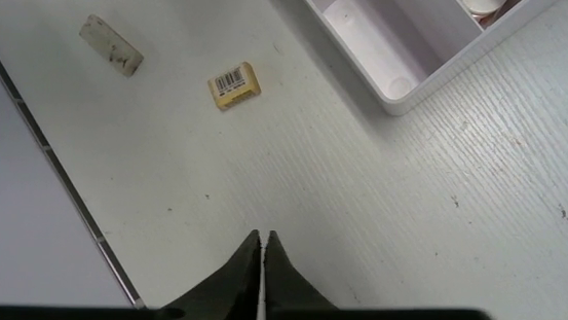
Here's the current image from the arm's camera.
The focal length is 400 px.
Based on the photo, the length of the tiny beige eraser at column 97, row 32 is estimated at 0.06 m.
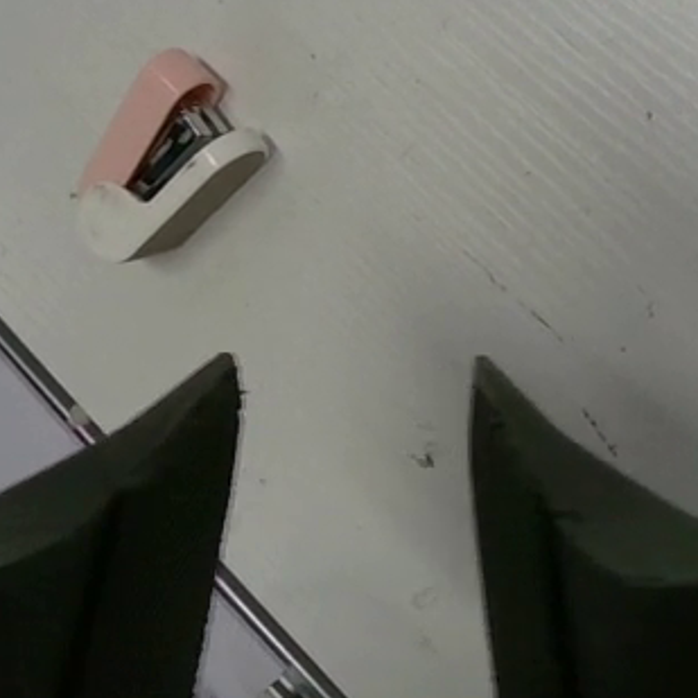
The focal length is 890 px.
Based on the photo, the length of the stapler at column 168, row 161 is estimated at 0.06 m.
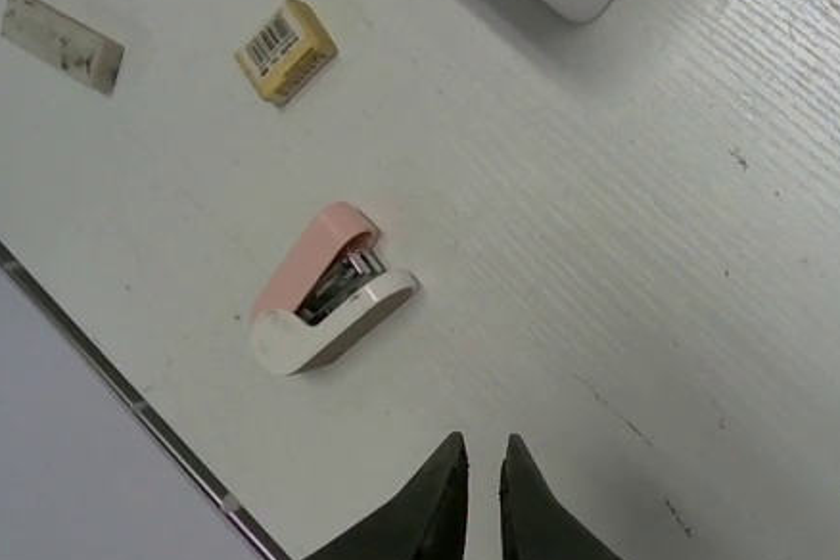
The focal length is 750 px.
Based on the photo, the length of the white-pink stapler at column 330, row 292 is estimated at 0.06 m.
